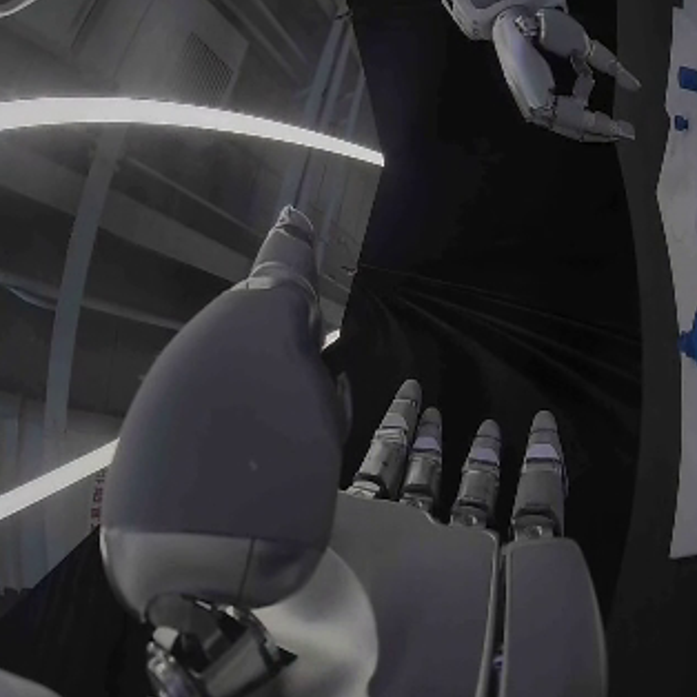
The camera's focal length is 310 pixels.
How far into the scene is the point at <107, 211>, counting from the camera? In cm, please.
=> 159cm
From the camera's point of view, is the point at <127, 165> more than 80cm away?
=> yes
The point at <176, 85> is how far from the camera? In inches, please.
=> 71in
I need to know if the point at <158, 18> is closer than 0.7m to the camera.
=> no
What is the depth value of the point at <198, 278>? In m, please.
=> 2.22m
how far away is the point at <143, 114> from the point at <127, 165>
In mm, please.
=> 831mm
